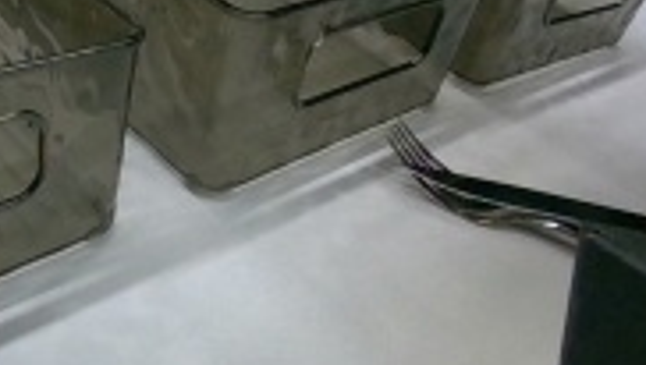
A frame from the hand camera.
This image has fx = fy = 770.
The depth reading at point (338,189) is 12.2 inches.
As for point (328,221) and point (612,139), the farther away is point (612,139).
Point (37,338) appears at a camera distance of 8.5 inches.
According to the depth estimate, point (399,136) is 13.8 inches from the camera.
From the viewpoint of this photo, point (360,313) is 10.2 inches away.
